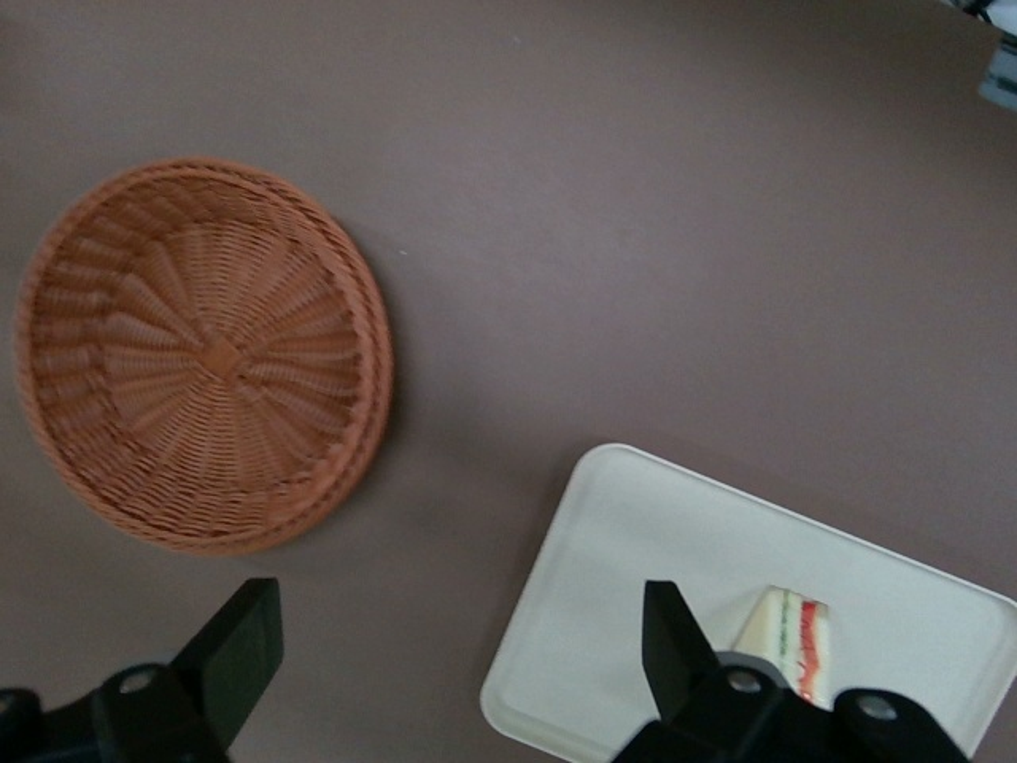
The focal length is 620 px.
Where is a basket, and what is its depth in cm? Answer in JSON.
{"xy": [199, 348], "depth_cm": 49.4}
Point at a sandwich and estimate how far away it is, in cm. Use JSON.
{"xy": [790, 635], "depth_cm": 46.0}
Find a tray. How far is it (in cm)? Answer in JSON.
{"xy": [617, 560], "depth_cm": 49.7}
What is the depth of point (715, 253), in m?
0.470
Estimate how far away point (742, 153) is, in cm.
46.1
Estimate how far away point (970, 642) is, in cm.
48.3
